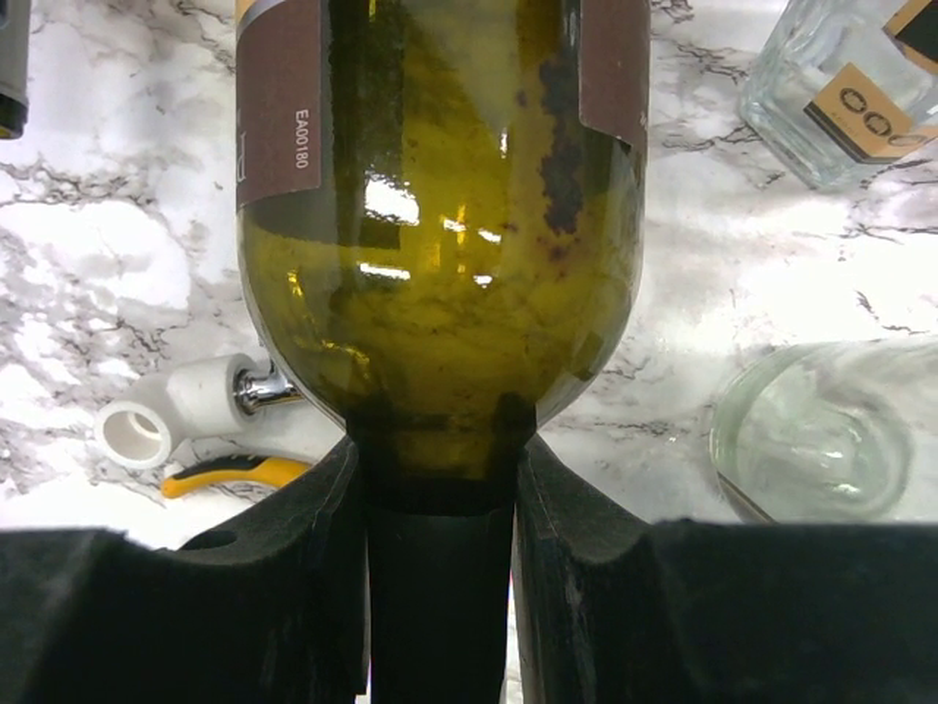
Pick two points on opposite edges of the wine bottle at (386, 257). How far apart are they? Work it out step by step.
Real span ≈ 7.6 cm
Endpoints: (242, 257), (639, 257)
Apparent span = 639 - 242 = 397 px
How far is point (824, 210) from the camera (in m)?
0.239
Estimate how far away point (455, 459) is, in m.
0.109
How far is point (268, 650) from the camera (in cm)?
6.3
